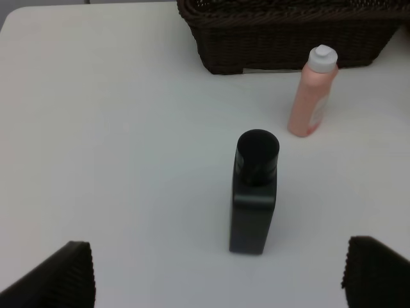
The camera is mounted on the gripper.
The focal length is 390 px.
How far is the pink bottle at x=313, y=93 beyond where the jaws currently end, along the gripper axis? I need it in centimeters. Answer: Roughly 29.3 cm.
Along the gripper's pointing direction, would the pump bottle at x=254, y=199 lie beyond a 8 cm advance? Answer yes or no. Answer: Yes.
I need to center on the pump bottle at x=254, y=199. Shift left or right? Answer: Right.
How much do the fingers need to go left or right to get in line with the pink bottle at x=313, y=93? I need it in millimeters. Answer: Right: 106 mm.
